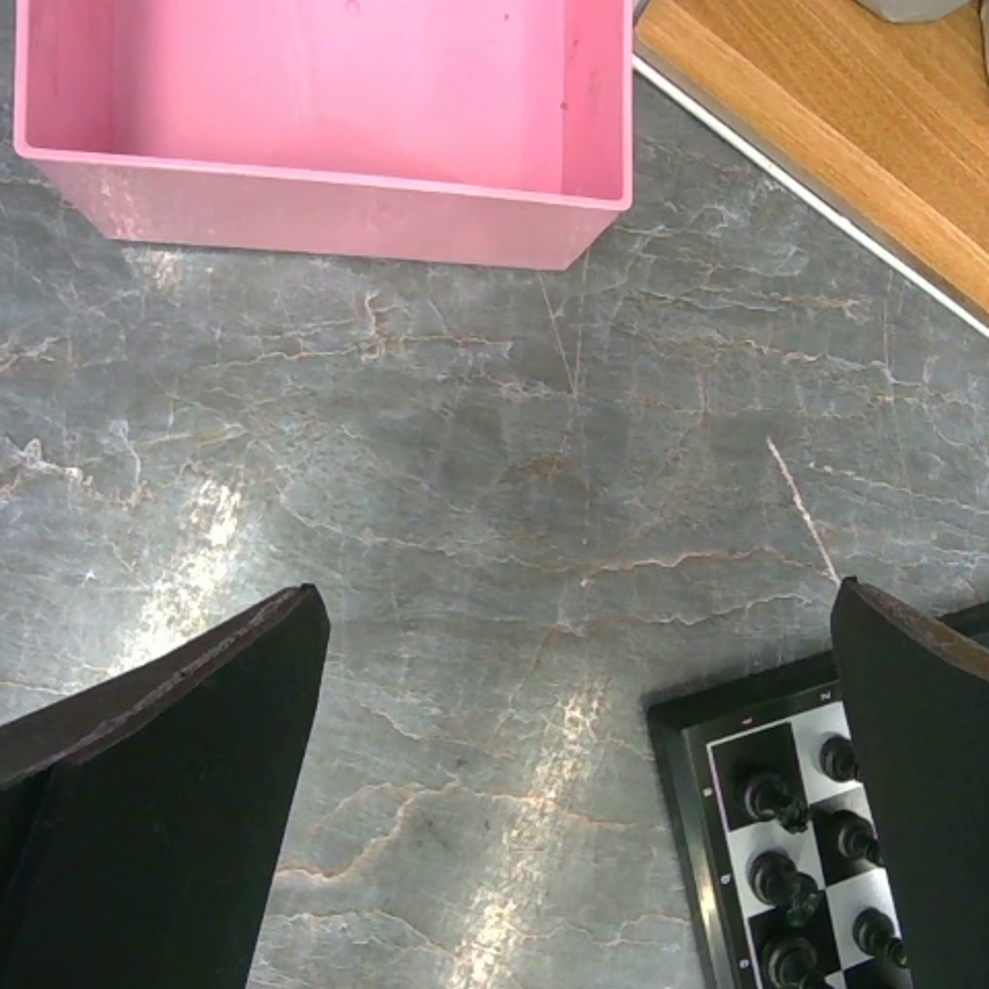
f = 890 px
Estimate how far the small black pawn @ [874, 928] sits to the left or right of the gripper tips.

From here, 0.106 meters to the right.

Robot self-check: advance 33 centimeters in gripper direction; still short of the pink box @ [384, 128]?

nope

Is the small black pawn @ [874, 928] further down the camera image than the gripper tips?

Yep.

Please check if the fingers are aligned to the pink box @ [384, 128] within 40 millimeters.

nope

